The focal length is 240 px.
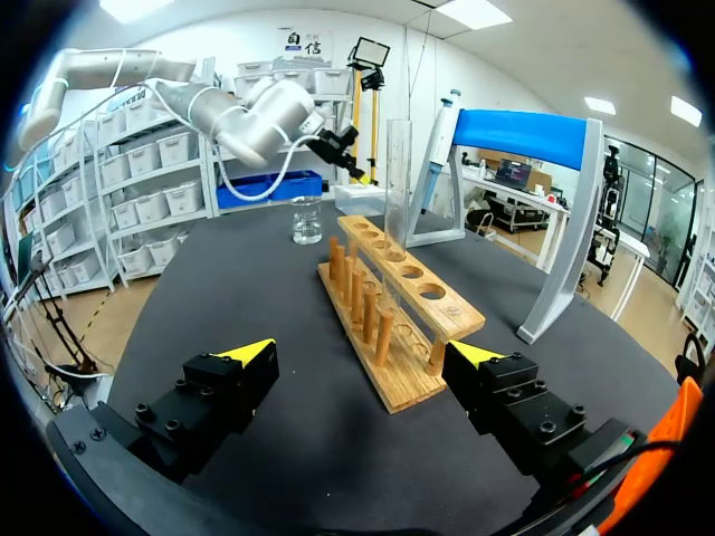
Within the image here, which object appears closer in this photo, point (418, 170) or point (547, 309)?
point (547, 309)

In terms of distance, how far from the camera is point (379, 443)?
13.7cm

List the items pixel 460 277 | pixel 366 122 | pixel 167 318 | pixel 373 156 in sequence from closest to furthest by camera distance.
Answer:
pixel 167 318 < pixel 460 277 < pixel 373 156 < pixel 366 122

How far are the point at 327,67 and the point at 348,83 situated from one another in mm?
595

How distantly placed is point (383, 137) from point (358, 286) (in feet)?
8.34

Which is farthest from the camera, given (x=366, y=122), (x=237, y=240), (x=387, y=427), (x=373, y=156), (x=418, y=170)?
(x=418, y=170)

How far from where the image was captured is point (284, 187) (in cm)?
165.9

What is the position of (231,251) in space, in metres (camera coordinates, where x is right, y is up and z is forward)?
(-0.259, 0.017, 0.419)

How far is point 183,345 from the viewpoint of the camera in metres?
0.20

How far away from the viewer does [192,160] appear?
1.33 meters

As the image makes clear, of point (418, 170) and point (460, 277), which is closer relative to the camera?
point (460, 277)

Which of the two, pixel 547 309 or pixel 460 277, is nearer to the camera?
pixel 547 309

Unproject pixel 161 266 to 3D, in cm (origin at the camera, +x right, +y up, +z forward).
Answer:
(-180.6, -5.3, 155.0)

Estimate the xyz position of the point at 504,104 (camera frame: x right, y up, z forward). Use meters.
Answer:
(2.303, 2.527, 2.668)

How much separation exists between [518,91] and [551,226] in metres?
3.35

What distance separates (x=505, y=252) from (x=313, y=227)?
39.9 centimetres

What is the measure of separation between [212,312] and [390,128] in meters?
0.29

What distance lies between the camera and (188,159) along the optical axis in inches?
53.01

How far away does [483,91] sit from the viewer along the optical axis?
245.7 centimetres

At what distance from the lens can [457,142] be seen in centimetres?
33.0

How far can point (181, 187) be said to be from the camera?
1.35 meters

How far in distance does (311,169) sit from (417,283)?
2.33m

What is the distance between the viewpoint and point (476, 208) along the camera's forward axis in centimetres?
266.8
